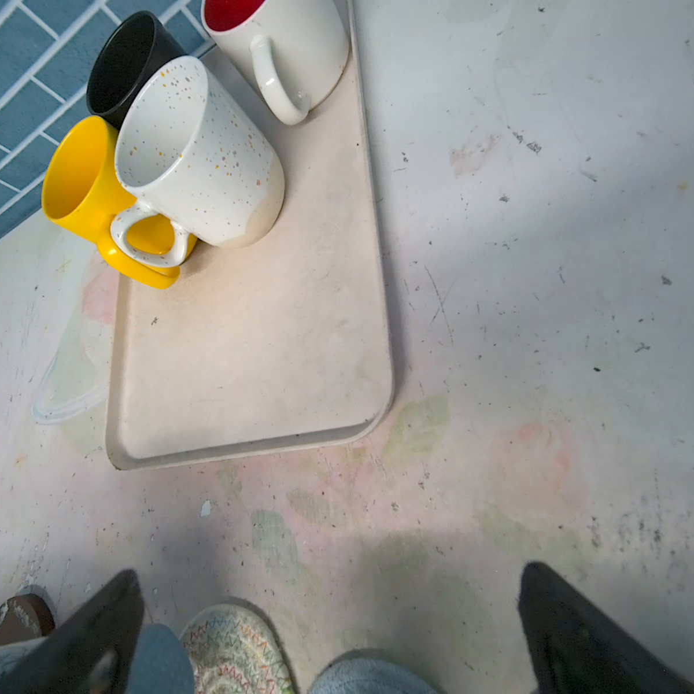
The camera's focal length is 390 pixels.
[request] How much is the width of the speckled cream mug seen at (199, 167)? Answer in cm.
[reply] 11.9 cm.
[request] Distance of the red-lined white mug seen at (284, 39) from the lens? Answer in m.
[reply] 0.266 m.
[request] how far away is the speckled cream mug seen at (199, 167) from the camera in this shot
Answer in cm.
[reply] 24.1 cm.
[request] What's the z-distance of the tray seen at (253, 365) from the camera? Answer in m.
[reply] 0.293 m.
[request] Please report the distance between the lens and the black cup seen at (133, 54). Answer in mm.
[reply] 312 mm.
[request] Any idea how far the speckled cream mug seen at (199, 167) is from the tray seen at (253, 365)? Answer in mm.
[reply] 128 mm.
